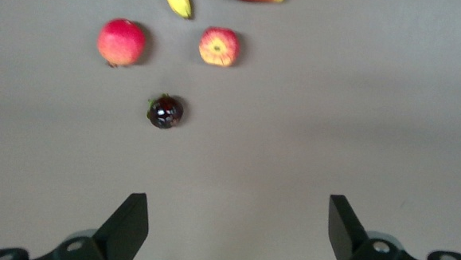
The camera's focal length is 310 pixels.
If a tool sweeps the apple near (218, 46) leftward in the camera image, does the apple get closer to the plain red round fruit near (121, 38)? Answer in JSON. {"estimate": "yes"}
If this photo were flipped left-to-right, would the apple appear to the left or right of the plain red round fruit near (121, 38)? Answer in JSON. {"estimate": "left"}
